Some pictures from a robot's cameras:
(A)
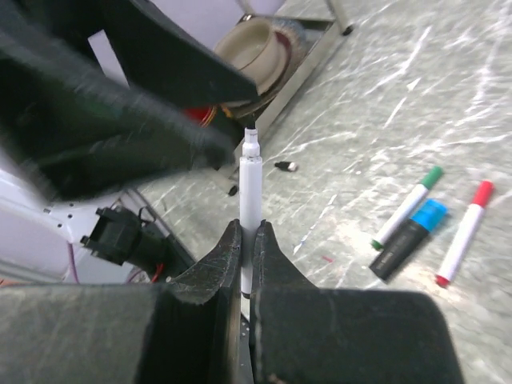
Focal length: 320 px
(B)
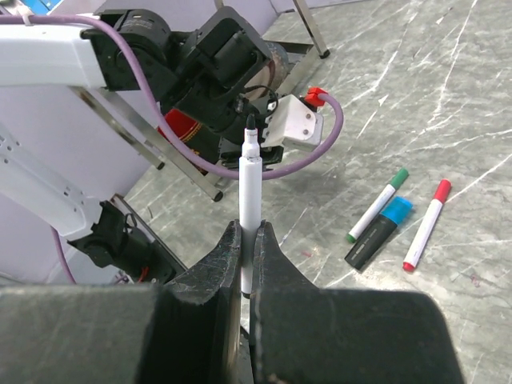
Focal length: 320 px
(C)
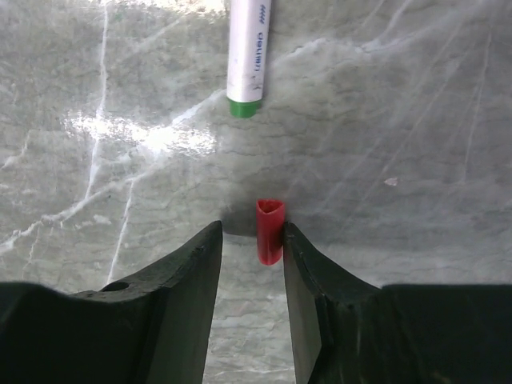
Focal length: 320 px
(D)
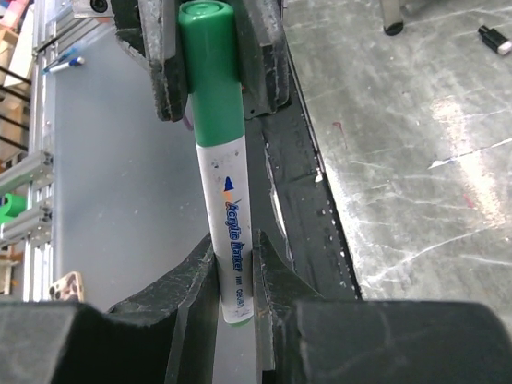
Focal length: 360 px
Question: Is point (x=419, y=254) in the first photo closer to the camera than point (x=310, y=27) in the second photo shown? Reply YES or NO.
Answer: YES

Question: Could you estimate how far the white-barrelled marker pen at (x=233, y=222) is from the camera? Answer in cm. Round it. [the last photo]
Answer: 12 centimetres

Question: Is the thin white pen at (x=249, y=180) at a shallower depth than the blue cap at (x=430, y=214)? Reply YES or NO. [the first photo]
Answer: YES

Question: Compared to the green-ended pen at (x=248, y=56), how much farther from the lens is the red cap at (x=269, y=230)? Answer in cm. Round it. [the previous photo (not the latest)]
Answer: 4 centimetres

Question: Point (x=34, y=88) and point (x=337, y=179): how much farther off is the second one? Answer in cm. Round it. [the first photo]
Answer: 35 centimetres

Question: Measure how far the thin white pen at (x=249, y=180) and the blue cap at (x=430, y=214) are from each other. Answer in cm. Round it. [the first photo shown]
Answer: 29 centimetres

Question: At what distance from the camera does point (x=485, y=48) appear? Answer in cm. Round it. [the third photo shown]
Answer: 11 centimetres

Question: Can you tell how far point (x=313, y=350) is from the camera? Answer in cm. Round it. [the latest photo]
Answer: 3 centimetres

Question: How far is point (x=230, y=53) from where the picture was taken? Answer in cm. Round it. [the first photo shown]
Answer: 66 centimetres

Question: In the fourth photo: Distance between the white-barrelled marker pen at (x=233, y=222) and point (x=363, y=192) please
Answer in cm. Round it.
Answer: 33 centimetres

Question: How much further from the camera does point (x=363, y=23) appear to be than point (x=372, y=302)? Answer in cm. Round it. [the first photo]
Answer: 57 centimetres

